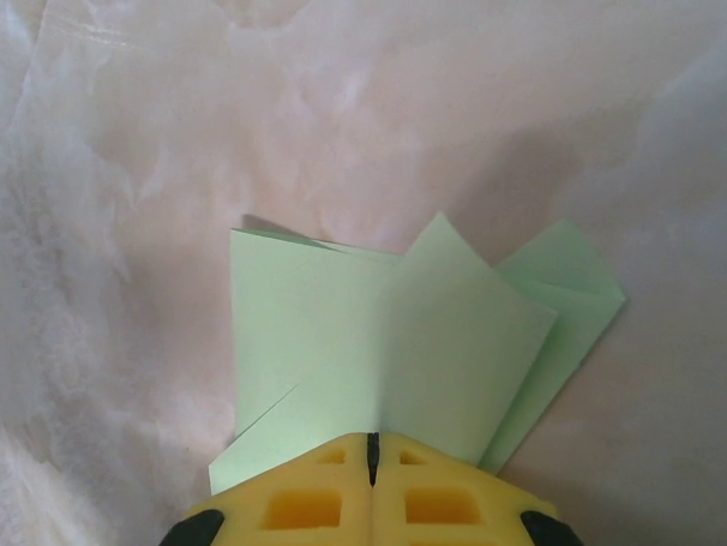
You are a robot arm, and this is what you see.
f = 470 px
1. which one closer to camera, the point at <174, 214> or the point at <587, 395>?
point at <587, 395>
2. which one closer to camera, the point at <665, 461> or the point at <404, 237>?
point at <665, 461>
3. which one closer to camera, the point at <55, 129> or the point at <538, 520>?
point at <538, 520>
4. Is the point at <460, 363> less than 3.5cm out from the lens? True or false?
false
